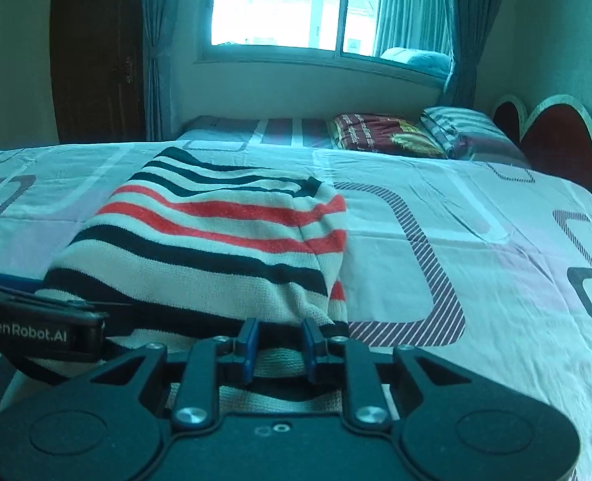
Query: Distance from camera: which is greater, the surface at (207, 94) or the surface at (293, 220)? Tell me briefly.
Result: The surface at (207, 94), by depth.
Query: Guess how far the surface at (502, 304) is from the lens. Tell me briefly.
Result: 23.1 cm, roughly.
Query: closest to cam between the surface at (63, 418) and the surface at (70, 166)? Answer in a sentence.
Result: The surface at (63, 418) is closer.
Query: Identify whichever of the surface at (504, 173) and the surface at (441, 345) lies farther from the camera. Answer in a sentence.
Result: It's the surface at (504, 173).
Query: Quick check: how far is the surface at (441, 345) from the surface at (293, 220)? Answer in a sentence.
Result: My estimate is 14.9 cm.
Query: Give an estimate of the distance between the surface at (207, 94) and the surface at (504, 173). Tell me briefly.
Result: Somewhere around 172.2 cm.
